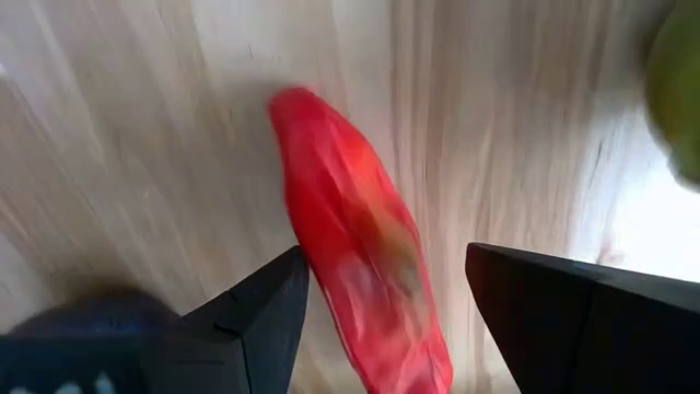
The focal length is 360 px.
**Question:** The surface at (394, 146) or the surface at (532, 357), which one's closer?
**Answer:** The surface at (532, 357).

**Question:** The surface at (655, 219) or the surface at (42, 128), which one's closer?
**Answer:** The surface at (42, 128).

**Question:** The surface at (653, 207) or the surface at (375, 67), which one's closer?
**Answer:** The surface at (375, 67).

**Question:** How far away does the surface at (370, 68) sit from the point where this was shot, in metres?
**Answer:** 0.103 m.

